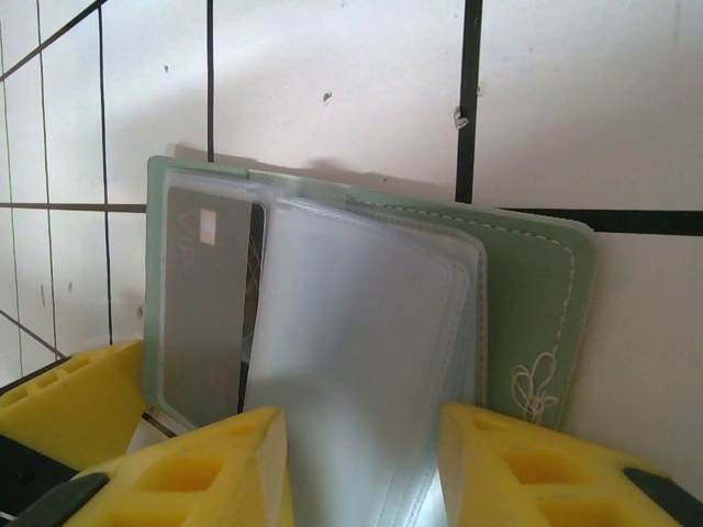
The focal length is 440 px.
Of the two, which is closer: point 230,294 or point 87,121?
point 230,294

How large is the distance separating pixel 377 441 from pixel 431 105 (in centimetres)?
7.9

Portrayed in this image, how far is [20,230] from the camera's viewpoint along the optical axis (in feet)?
1.12

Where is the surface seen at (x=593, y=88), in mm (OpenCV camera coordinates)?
(43, -32, 76)

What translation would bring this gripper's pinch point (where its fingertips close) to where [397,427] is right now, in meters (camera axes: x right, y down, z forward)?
(0.009, 0.003, 0.007)

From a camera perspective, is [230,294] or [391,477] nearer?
[391,477]

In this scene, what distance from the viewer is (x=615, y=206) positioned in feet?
0.25

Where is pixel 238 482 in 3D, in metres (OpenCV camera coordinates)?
(-0.016, 0.031, 0.062)

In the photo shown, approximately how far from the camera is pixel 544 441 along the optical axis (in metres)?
0.07

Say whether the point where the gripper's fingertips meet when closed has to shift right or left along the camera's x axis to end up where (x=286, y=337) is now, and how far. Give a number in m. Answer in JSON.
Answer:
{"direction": "left", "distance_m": 0.020}

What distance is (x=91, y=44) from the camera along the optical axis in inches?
8.68

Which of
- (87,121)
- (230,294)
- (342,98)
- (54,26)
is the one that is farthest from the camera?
(54,26)

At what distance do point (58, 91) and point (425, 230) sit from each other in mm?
272

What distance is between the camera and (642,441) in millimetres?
75

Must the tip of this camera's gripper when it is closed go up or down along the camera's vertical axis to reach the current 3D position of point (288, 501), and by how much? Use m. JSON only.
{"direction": "down", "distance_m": 0.028}

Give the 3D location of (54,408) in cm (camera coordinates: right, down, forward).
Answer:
(-11.5, 5.5, 16.6)

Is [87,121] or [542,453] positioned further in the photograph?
[87,121]

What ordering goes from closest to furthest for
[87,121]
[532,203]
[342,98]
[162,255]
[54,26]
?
1. [532,203]
2. [342,98]
3. [162,255]
4. [87,121]
5. [54,26]

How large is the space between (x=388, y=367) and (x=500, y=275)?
0.108ft

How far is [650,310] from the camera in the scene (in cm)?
7.3

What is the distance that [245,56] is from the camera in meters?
0.14

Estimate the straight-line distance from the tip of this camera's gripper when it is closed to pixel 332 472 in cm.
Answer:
2.7

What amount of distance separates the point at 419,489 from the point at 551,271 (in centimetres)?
5.8

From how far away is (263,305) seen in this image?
0.410ft

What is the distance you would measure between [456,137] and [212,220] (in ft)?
0.27

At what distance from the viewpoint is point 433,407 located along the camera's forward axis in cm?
9.5

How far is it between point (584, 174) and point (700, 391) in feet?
0.13
